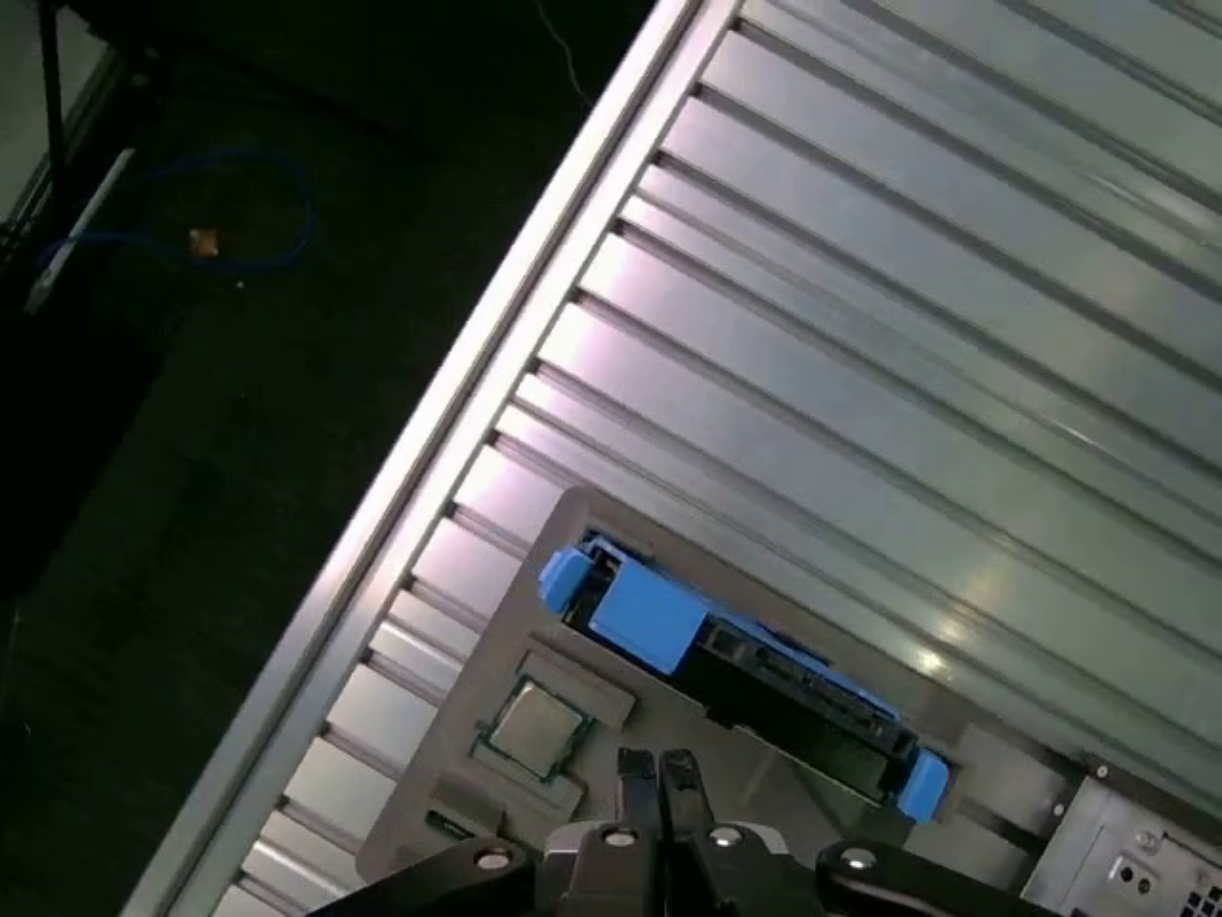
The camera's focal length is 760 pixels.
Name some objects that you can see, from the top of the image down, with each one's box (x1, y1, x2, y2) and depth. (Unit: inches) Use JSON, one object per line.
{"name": "blue cable", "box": [36, 147, 315, 273], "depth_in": 46.1}
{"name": "gray plastic tray", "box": [357, 489, 991, 881], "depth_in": 13.5}
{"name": "blue and black fan module", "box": [538, 533, 949, 823], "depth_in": 8.1}

